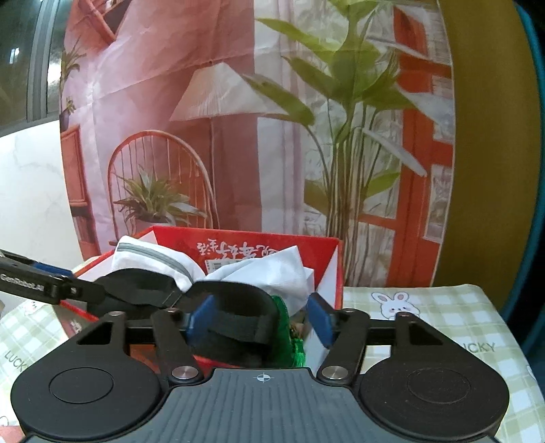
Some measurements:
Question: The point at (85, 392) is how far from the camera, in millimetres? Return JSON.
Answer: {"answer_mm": 40}

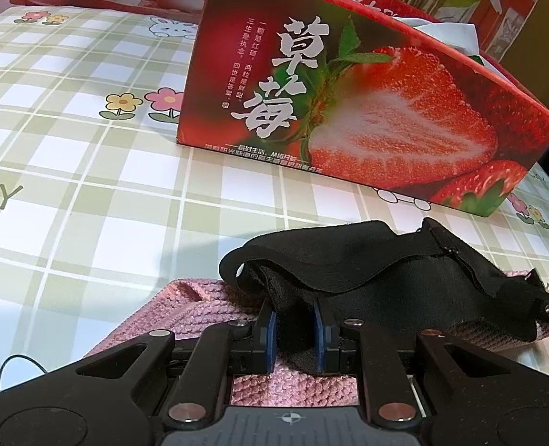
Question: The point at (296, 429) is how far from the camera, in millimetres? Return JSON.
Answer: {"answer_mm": 55}

